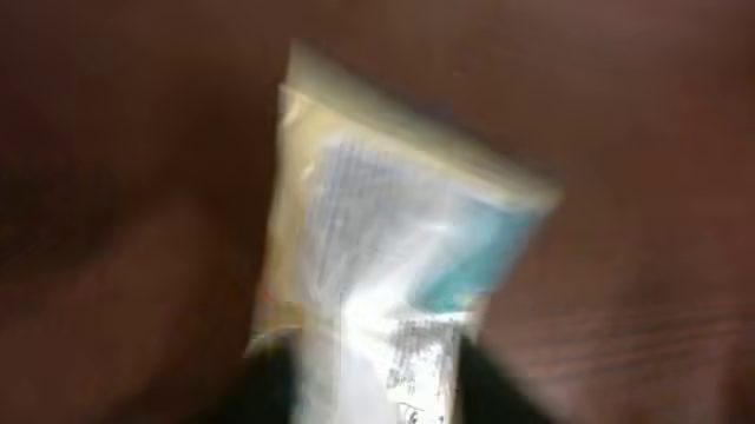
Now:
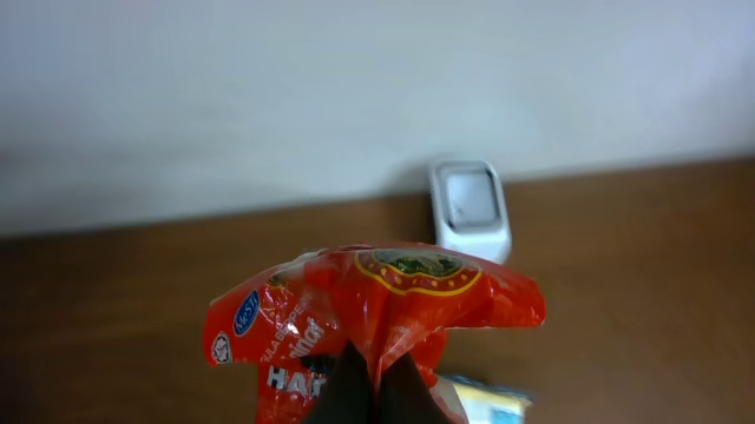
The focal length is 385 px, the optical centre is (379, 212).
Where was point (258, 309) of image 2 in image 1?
moved
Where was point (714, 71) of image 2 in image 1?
out of view
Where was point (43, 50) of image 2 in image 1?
out of view
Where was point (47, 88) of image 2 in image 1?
out of view
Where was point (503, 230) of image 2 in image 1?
out of view
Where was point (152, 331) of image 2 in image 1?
out of view
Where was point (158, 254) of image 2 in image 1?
out of view
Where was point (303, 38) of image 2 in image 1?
out of view
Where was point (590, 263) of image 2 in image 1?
[615, 45]
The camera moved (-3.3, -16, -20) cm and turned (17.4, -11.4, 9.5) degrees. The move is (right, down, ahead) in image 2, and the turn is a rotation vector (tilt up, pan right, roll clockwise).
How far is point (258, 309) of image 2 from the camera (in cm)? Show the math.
In image 1: it moved, so can't triangulate
Estimated depth ≈ 11.0 cm
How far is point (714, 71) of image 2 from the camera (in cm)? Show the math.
In image 1: out of view, so can't triangulate
Estimated depth ≈ 49.4 cm
